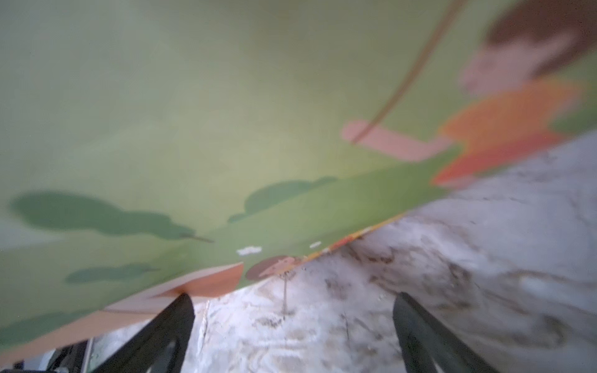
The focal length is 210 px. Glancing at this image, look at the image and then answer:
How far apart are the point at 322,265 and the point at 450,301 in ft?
0.270

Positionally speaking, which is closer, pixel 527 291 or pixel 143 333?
pixel 143 333

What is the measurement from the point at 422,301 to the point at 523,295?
0.044m

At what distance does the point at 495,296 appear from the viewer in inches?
4.19

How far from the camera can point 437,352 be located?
67mm

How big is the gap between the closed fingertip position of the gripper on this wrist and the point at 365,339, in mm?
66

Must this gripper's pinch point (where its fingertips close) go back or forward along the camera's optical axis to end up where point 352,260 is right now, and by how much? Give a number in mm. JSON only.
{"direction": "forward", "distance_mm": 62}

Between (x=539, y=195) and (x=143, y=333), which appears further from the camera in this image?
(x=539, y=195)

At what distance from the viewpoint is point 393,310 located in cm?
9.5

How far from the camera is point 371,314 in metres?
0.131

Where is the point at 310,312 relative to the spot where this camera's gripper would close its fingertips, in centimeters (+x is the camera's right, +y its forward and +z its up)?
(1.3, 5.8, -3.7)

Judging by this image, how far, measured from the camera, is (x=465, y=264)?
120 millimetres

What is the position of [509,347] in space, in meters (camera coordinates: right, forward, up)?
(0.099, 0.095, -0.069)

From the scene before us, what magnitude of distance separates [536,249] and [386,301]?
81 millimetres

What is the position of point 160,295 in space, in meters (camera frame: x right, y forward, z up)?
(-0.058, 0.091, -0.045)

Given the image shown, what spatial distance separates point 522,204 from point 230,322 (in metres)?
0.225

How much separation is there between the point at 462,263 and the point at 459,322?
0.029 m

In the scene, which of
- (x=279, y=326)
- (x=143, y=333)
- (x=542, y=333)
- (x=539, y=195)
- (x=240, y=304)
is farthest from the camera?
(x=240, y=304)

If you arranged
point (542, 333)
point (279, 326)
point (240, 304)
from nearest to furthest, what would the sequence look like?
point (542, 333) < point (279, 326) < point (240, 304)

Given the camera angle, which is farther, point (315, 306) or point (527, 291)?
point (315, 306)

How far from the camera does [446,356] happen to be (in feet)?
0.207

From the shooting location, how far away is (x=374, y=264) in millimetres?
147

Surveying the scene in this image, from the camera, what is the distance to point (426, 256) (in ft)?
0.435

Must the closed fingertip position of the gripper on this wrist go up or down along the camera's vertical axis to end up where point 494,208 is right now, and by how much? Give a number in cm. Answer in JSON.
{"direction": "up", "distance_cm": 3.7}

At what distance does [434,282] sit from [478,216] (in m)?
0.048

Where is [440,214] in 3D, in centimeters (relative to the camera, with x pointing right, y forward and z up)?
(9.9, 14.2, -1.9)

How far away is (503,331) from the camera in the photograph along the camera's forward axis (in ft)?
0.324
